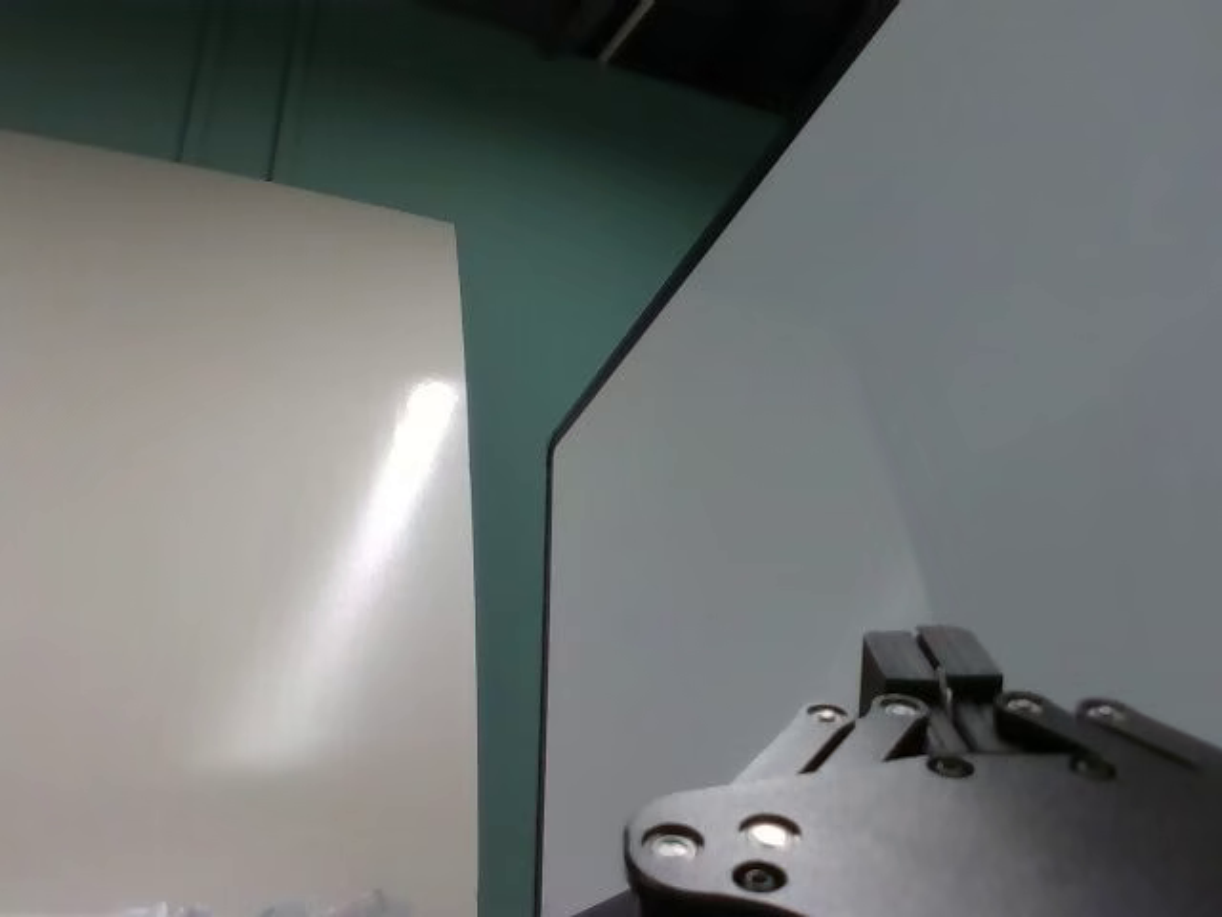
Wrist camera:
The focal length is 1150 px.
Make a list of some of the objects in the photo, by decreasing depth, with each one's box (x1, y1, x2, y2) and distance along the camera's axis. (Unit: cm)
1. white glossy board: [0, 134, 475, 917], 128.0 cm
2. white glossy board: [542, 0, 1222, 917], 45.9 cm

